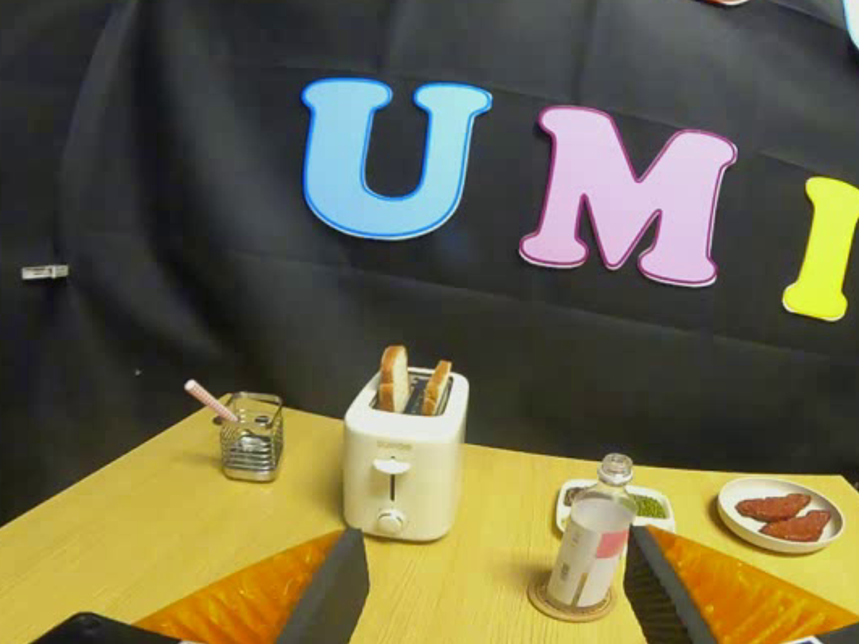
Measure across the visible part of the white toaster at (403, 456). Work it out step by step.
Physical size ≈ 12.4 cm
Edge pixels: (343, 456), (461, 456)
Size in pixels = 461 - 343 = 118 px
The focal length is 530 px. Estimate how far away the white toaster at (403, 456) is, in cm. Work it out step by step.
Depth = focal length * physical size / size in pixels = 530 * 12.4 / 118 = 55.7 cm
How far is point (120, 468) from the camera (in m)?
0.546
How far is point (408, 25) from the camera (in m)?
0.782
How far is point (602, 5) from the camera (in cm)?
79.4
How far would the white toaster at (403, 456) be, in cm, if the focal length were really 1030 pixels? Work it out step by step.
Depth = focal length * physical size / size in pixels = 1030 * 12.4 / 118 = 108.2 cm
